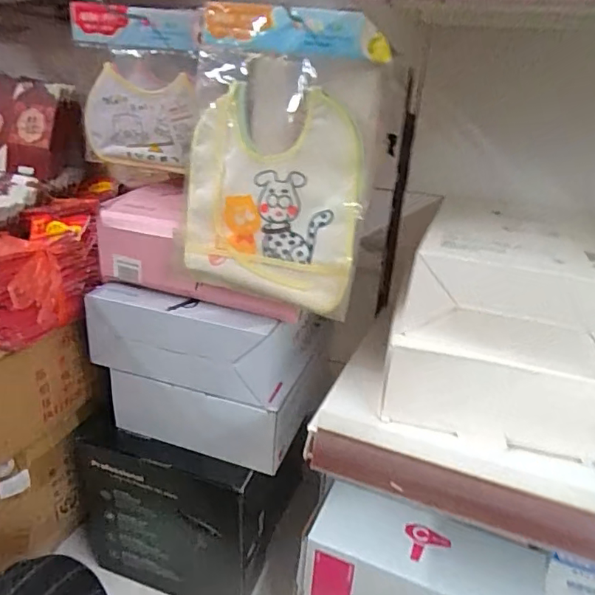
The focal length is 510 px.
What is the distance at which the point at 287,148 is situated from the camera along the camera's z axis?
0.534 meters

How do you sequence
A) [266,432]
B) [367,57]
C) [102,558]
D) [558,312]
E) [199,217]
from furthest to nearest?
[102,558] → [266,432] → [199,217] → [367,57] → [558,312]

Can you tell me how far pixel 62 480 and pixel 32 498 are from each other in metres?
0.046

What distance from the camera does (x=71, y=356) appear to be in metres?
0.690

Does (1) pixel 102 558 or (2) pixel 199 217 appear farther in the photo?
(1) pixel 102 558

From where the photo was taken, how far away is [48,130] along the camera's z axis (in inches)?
32.52

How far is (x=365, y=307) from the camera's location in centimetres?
78.9

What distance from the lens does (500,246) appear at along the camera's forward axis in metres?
0.489

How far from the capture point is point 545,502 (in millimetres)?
435

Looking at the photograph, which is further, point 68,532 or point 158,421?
point 68,532

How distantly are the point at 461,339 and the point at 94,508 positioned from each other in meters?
0.601

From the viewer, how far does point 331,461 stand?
1.606 feet

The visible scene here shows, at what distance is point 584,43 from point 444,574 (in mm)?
595

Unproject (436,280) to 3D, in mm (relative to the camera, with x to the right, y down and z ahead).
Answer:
(128, -15, 471)

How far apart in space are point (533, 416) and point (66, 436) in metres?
0.614

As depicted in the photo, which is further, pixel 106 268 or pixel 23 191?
pixel 23 191

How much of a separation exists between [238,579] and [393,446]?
0.412m

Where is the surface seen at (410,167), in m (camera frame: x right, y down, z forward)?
(0.159, -0.183, 0.723)

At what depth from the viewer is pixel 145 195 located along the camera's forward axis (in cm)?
69.1

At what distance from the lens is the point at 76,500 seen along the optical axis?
788mm

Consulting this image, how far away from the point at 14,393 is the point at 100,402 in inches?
6.46

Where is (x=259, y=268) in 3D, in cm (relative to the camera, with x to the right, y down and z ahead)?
(-4.1, -3.2, 55.1)

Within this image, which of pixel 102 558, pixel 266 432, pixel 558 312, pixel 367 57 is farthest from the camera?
pixel 102 558
